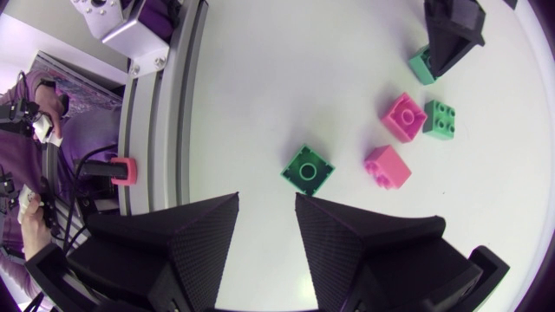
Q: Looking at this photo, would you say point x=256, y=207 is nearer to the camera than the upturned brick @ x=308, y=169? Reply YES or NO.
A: NO
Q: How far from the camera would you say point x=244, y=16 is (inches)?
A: I'd estimate 7.8 inches.
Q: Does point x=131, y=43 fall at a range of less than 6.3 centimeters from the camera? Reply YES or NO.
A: NO
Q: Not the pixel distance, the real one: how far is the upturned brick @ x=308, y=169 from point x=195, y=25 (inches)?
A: That's roughly 8.1 inches.
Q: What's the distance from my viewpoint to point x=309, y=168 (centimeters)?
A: It's roughly 15.3 centimeters from the lens.
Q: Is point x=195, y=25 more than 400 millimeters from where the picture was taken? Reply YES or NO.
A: NO
